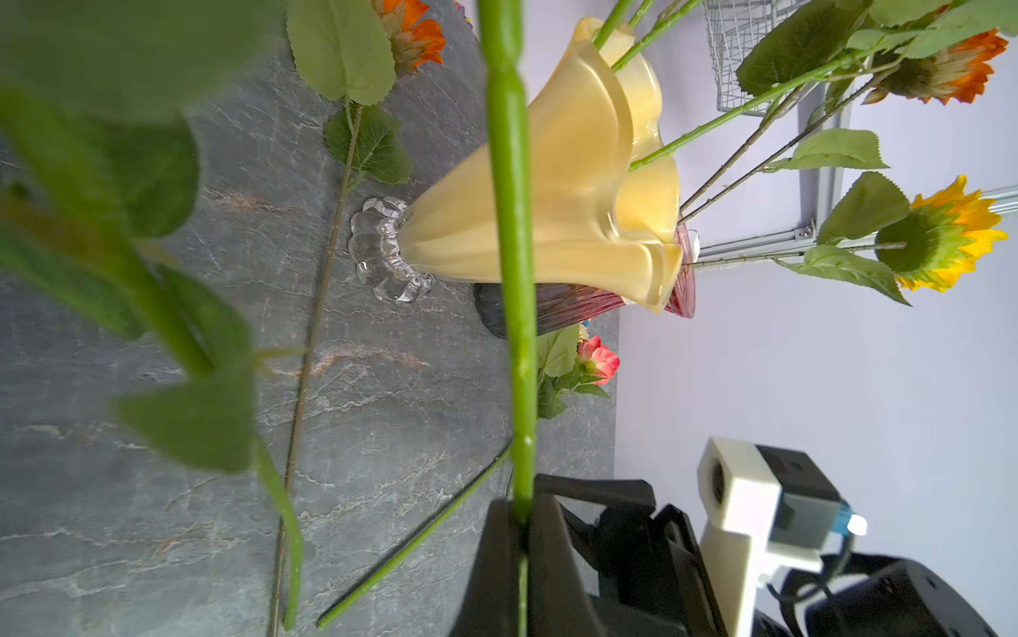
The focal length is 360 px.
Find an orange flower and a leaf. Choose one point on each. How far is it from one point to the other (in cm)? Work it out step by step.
Orange flower: at (913, 78), depth ≈ 28.4 cm
Leaf: at (341, 45), depth ≈ 26.8 cm
Offset across the image ≈ 44.9 cm
Depth offset = 28.4 - 26.8 = 1.6 cm
Distance = √(offset across the image² + depth offset²) = √(44.9² + 1.6²) = 44.9 cm
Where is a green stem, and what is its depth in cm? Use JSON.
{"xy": [479, 481], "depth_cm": 37.6}
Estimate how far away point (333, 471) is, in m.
0.26
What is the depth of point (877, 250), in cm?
36.2
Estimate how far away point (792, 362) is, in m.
0.63
